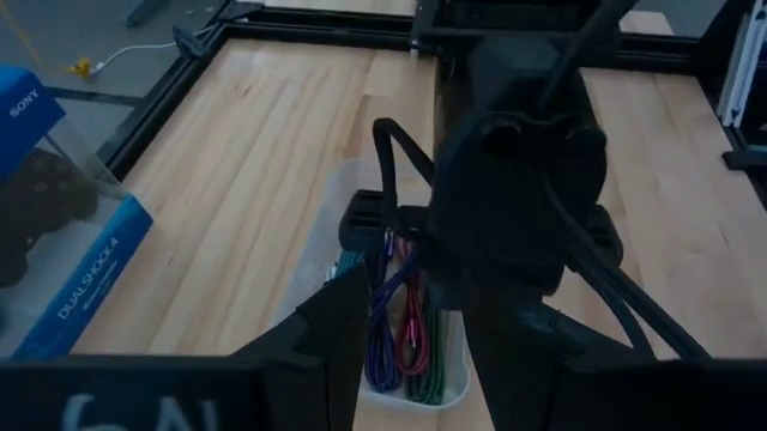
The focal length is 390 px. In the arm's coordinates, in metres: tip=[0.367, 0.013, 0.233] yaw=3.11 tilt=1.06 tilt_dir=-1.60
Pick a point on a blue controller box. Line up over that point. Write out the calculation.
Blue controller box: at (76, 223)
Going straight down, the gripper lands: below the picture
Error right in the picture ≈ -0.282 m
Error up in the picture ≈ 0.158 m
Picture right, in the arm's axes = (cos(yaw), sin(yaw)) = (cos(3.11), sin(3.11)) = (-1.000, 0.032)
Picture up, in the arm's axes = (-sin(yaw), cos(yaw)) = (-0.032, -1.000)
Move = error right × picture right + error up × picture up = -0.282 × (-1.000, 0.032) + 0.158 × (-0.032, -1.000) = (0.277, -0.167) m
New position = tip + move = (0.367, 0.013) + (0.277, -0.167) = (0.644, -0.154) m
Distance to move = √(0.277² + (-0.167)²) = 0.323 m
Lined up before moving (within 0.02 m)? 0.323 ≥ 0.02, so no
